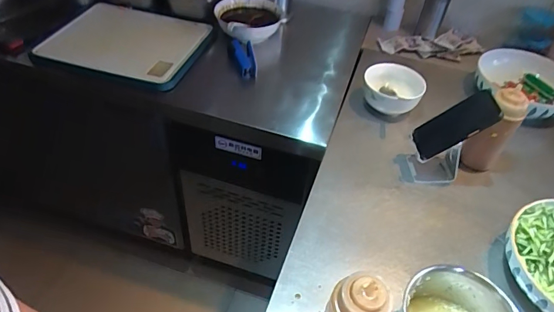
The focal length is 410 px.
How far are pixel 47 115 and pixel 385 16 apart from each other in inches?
38.03

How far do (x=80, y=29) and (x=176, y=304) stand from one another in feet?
2.986

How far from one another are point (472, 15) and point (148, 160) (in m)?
0.992

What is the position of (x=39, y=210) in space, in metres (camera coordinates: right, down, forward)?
(-0.814, 0.186, 1.386)

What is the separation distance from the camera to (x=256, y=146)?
878 mm

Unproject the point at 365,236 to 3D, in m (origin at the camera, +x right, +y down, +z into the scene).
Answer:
(0.145, 0.131, 0.660)

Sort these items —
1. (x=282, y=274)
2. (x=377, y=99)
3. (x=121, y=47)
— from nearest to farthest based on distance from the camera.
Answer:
(x=282, y=274) → (x=377, y=99) → (x=121, y=47)

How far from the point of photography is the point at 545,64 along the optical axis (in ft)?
3.193

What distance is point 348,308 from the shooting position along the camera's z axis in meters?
0.426

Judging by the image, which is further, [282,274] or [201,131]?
[201,131]

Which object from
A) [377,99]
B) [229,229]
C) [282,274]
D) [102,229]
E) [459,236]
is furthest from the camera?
[102,229]

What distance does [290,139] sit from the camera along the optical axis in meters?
0.822

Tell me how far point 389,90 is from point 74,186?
0.951m

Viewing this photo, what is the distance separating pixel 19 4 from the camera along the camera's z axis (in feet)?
3.806

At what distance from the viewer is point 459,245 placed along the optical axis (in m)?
0.673

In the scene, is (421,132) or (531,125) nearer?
(421,132)

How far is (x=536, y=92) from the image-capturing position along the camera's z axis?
3.066ft

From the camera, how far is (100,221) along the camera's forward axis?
1.369m

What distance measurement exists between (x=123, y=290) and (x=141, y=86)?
817mm

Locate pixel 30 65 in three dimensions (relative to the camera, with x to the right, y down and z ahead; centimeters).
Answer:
(-55.8, -20.5, 91.8)

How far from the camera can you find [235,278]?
1.392m

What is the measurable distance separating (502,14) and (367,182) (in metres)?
0.784

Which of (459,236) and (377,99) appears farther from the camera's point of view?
(377,99)
